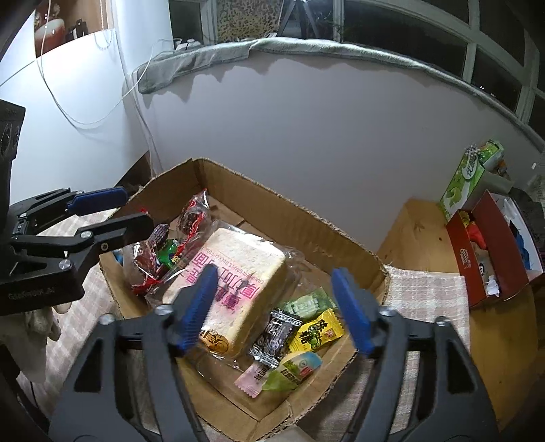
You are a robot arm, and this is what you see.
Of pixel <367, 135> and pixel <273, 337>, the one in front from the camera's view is pixel <273, 337>.
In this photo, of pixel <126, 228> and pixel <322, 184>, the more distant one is pixel <322, 184>.
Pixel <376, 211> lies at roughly 27.1 inches from the camera.
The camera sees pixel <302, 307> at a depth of 6.7 inches.
